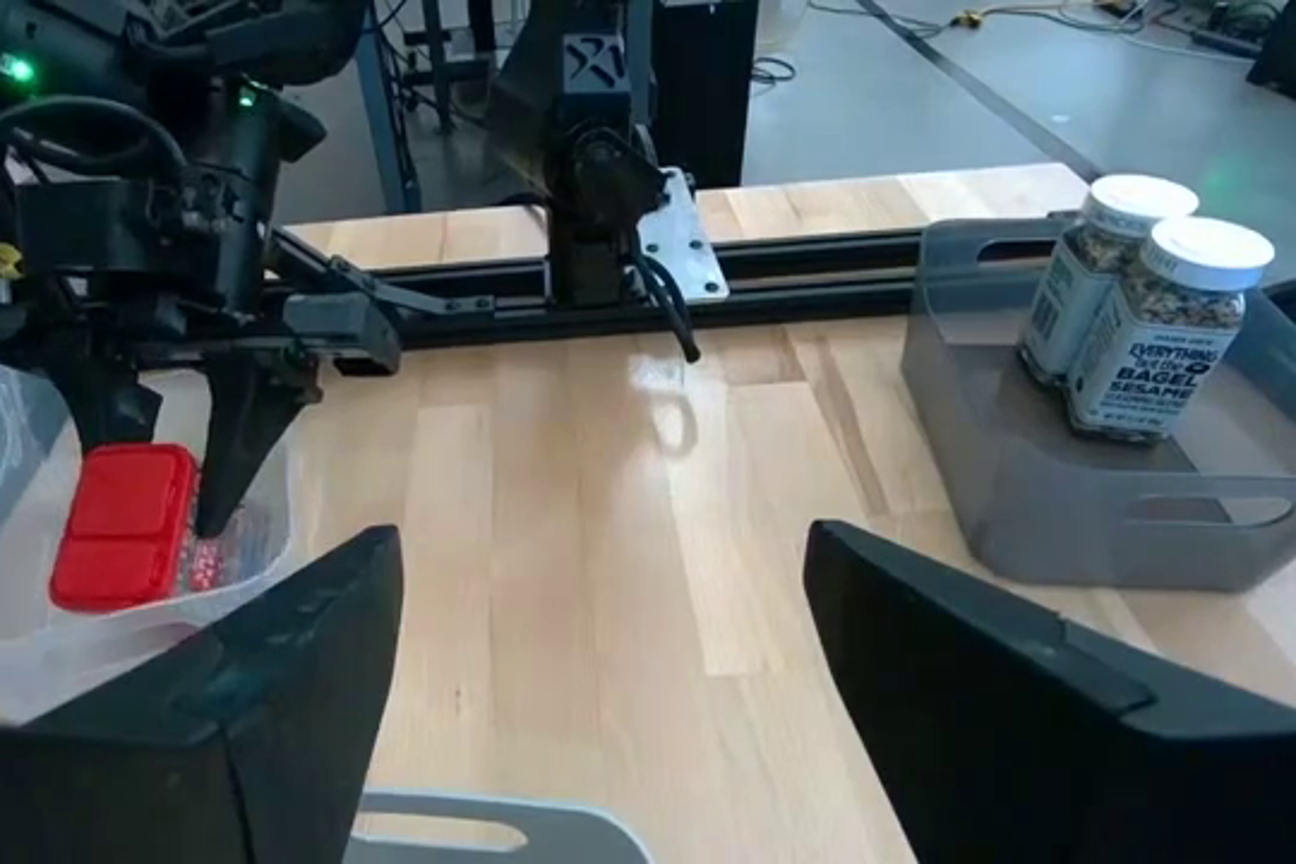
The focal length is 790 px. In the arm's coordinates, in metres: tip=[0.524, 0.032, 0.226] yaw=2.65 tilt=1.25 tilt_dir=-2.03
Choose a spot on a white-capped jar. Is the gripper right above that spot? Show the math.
White-capped jar: pixel (1134, 200)
Spot straight below the gripper: below the picture
Gap right in the picture ≈ 0.281 m
Gap up in the picture ≈ 0.301 m
Picture right, in the arm's axes = (cos(yaw), sin(yaw)) = (cos(2.65), sin(2.65)) = (-0.882, 0.472)
Picture up, in the arm's axes = (-sin(yaw), cos(yaw)) = (-0.472, -0.882)
Move = gap right × picture right + gap up × picture up = 0.281 × (-0.882, 0.472) + 0.301 × (-0.472, -0.882) = (-0.390, -0.133) m
Goal = tip + move = (0.524, 0.032) + (-0.390, -0.133) = (0.134, -0.101) m
Distance to move = √((-0.390)² + (-0.133)²) = 0.412 m
Lined up (within 0.02 m)? 0.412 ≥ 0.02, so no
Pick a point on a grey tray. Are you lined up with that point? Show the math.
Grey tray: pixel (1086, 512)
Spot straight below the gripper: below the picture
Gap right in the picture ≈ 0.206 m
Gap up in the picture ≈ 0.159 m
Picture right, in the arm's axes = (cos(yaw), sin(yaw)) = (cos(2.65), sin(2.65)) = (-0.882, 0.472)
Picture up, in the arm's axes = (-sin(yaw), cos(yaw)) = (-0.472, -0.882)
Move = gap right × picture right + gap up × picture up = 0.206 × (-0.882, 0.472) + 0.159 × (-0.472, -0.882) = (-0.257, -0.043) m
Goal = tip + move = (0.524, 0.032) + (-0.257, -0.043) = (0.267, -0.011) m
Distance to move = √((-0.257)² + (-0.043)²) = 0.261 m
Lined up (within 0.02 m)? 0.261 ≥ 0.02, so no
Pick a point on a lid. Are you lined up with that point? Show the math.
Lid: pixel (1208, 253)
Spot straight below the gripper: below the picture
Gap right in the picture ≈ 0.286 m
Gap up in the picture ≈ 0.250 m
Picture right, in the arm's axes = (cos(yaw), sin(yaw)) = (cos(2.65), sin(2.65)) = (-0.882, 0.472)
Picture up, in the arm's axes = (-sin(yaw), cos(yaw)) = (-0.472, -0.882)
Move = gap right × picture right + gap up × picture up = 0.286 × (-0.882, 0.472) + 0.250 × (-0.472, -0.882) = (-0.370, -0.086) m
Goal = tip + move = (0.524, 0.032) + (-0.370, -0.086) = (0.154, -0.054) m
Distance to move = √((-0.370)² + (-0.086)²) = 0.380 m
Lined up (within 0.02 m)? 0.380 ≥ 0.02, so no
